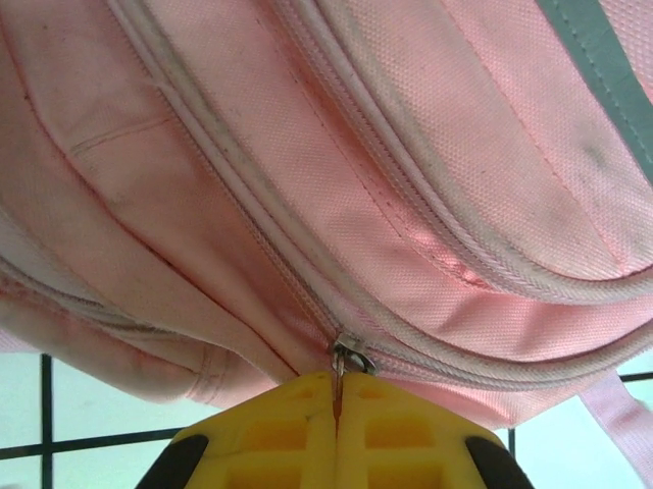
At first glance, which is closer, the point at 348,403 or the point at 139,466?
the point at 348,403

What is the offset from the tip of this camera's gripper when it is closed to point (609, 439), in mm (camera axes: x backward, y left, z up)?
(-117, -149, -68)

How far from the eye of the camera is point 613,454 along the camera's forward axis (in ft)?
0.691

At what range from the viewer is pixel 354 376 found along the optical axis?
0.087 meters

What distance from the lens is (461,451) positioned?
60 millimetres

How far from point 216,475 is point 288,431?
0.059 ft

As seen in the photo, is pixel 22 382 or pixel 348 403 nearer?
pixel 348 403

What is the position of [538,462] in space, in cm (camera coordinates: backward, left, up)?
(-19.9, -10.7, -10.8)

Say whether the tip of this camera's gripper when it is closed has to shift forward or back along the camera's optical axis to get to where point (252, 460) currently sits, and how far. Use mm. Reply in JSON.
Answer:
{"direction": "back", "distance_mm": 35}

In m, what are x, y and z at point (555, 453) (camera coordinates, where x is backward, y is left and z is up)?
(-0.202, -0.117, -0.105)

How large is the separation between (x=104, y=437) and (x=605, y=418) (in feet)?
0.775

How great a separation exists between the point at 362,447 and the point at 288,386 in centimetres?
2.5

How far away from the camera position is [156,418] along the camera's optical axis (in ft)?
0.513

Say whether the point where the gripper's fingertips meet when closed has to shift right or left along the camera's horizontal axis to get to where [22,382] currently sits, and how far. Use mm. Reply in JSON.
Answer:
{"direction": "left", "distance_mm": 111}

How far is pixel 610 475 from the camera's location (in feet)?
0.688

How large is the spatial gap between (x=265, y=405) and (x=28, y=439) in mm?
127

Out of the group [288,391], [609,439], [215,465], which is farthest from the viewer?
[609,439]

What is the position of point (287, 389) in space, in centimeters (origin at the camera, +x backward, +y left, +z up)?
(-8.1, 0.8, -2.9)

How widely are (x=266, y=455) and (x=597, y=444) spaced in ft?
0.735

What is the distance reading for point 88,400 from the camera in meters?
0.151

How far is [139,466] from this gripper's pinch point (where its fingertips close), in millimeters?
108

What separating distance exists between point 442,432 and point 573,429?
18.7 centimetres

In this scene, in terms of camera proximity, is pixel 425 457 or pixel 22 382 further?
pixel 22 382

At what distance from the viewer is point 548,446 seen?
201 mm

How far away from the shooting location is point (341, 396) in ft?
0.256

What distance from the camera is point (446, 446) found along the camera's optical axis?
6.2 centimetres

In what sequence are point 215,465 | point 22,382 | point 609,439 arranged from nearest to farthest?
1. point 215,465
2. point 22,382
3. point 609,439
